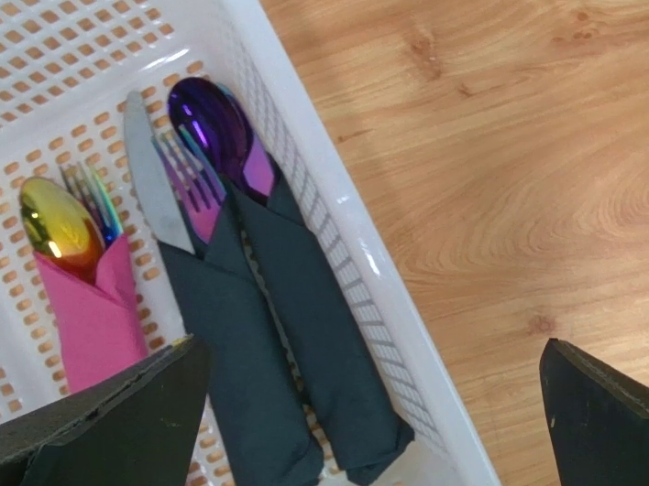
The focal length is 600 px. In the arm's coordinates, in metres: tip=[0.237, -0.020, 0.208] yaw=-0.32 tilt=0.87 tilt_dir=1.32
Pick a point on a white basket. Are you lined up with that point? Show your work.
White basket: at (388, 299)
Going straight down, the gripper lands at: (393, 323)
Offset right in the picture ≈ -0.002 m
Offset up in the picture ≈ 0.010 m
Picture right, in the arm's axes = (cos(yaw), sin(yaw)) = (cos(-0.32), sin(-0.32)) = (0.949, -0.315)
Picture up, in the arm's axes = (-sin(yaw), cos(yaw)) = (0.315, 0.949)
Move = offset right × picture right + offset up × picture up = -0.002 × (0.949, -0.315) + 0.010 × (0.315, 0.949) = (0.001, 0.010) m
New position = tip + move = (0.237, -0.020) + (0.001, 0.010) = (0.238, -0.010) m
Length of the move = √(0.001² + 0.010²) = 0.010 m
Lined up (within 0.02 m)? 0.010 < 0.02, so yes
